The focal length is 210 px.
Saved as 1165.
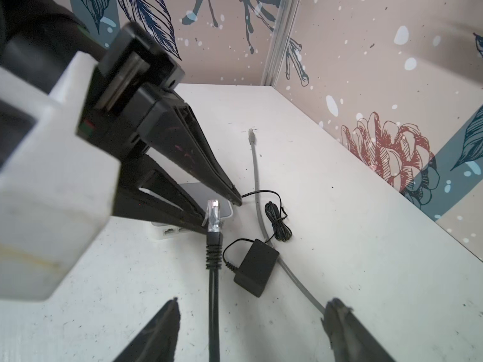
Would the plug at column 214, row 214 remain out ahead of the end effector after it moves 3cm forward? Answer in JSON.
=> {"answer": true}
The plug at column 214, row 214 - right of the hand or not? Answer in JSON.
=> {"answer": false}
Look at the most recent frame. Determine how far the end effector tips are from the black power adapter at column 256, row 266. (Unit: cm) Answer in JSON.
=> {"answer_cm": 15.1}
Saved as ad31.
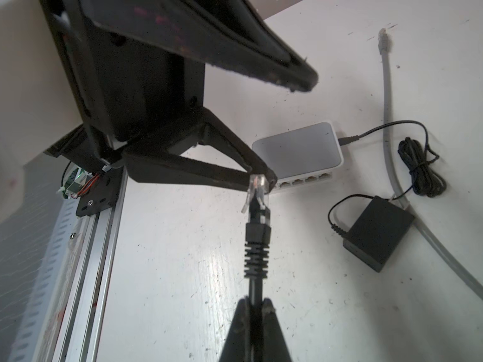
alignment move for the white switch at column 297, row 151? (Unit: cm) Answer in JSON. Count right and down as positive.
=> {"right_cm": 5.3, "down_cm": -1.0}
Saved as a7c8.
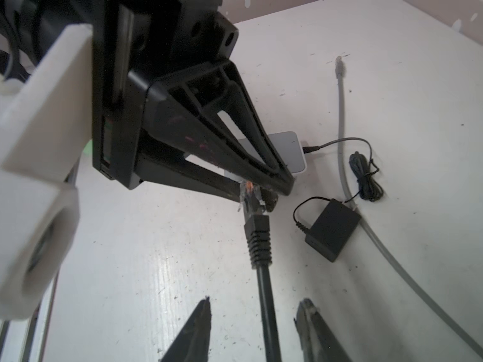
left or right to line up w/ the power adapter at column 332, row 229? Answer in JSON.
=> {"answer": "right"}
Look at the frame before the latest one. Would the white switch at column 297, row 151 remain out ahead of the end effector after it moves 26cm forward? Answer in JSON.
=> {"answer": false}
